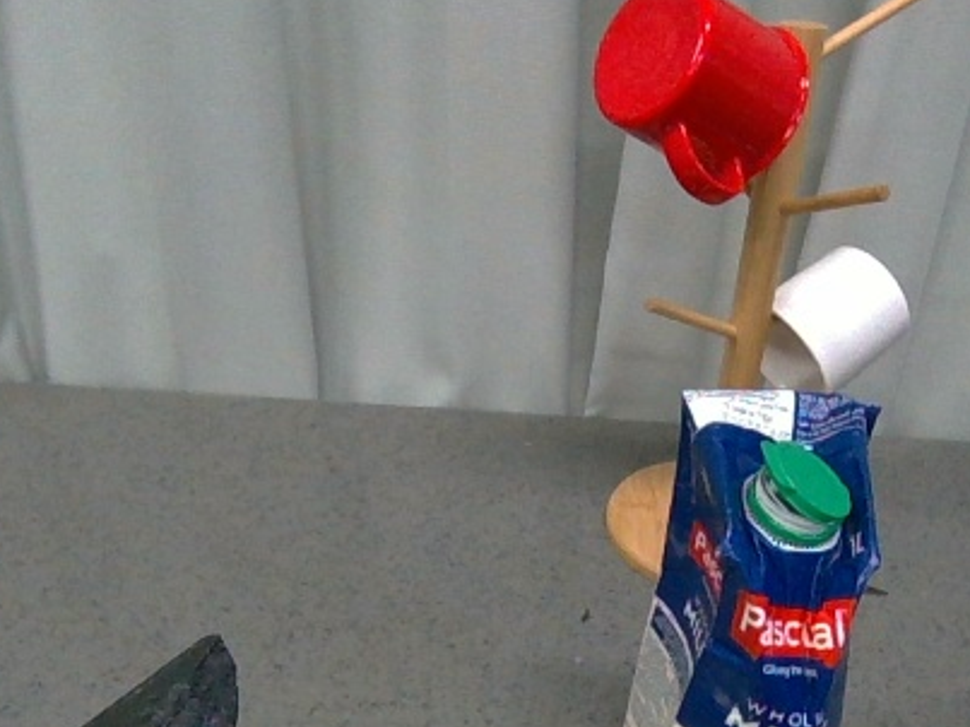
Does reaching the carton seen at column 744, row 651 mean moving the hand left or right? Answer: right
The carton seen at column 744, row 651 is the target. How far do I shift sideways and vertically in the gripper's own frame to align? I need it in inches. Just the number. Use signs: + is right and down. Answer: [2.0, 4.6]
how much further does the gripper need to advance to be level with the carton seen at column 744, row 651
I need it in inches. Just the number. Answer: 5.9
